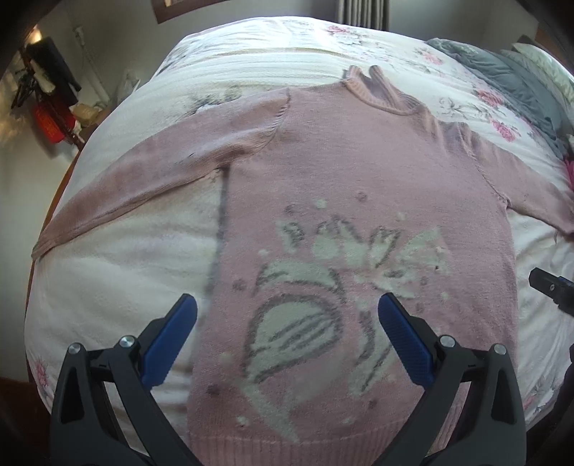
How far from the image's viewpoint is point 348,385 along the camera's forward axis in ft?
0.523

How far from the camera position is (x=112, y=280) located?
0.198 metres

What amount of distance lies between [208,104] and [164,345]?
0.375 m

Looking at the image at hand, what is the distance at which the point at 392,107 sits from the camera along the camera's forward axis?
1.030 ft

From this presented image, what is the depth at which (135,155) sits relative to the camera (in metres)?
0.273

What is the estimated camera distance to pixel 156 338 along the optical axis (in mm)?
68

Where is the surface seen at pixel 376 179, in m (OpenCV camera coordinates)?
(0.111, -0.071, 0.256)

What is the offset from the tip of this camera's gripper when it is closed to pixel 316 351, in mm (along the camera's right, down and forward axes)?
(25, 66, 42)

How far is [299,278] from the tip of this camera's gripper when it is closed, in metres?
0.073

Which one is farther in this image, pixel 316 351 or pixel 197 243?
pixel 197 243

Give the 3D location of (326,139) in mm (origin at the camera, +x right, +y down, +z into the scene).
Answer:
(52, -130, 275)

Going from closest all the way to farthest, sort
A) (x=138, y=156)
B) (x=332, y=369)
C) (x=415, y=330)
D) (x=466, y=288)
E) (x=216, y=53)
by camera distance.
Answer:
(x=415, y=330)
(x=332, y=369)
(x=466, y=288)
(x=138, y=156)
(x=216, y=53)

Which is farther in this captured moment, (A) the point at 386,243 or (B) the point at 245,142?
(B) the point at 245,142

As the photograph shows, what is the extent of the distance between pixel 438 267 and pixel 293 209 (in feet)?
0.615

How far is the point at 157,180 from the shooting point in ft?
0.814

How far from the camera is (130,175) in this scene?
0.837 feet

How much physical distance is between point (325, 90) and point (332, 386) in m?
0.407

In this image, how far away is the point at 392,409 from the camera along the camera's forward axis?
0.494 feet

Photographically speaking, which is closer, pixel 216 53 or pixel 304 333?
pixel 304 333

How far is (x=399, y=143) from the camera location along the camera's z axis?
0.937ft

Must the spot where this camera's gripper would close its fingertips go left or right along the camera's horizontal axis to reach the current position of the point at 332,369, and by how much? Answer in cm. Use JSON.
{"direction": "right", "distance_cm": 3.9}

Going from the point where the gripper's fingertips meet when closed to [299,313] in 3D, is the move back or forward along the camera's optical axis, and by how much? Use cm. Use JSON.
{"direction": "forward", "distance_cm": 5.7}

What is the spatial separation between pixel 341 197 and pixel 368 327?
142 millimetres

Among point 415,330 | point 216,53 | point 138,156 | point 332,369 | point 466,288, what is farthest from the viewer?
point 216,53

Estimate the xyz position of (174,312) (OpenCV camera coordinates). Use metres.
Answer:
(-0.053, 0.036, 0.088)

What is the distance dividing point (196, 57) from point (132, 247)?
1.853 feet

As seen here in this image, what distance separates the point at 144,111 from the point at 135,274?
0.334m
